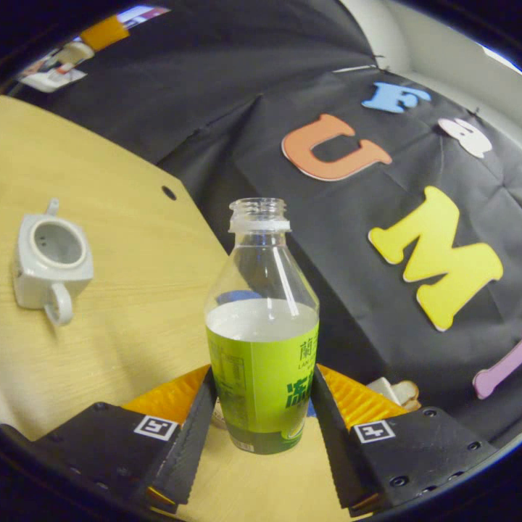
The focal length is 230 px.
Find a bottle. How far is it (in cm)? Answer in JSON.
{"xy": [262, 303], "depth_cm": 10.5}
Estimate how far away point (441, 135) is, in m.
0.595
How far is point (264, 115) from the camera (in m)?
0.764
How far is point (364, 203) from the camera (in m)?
0.609
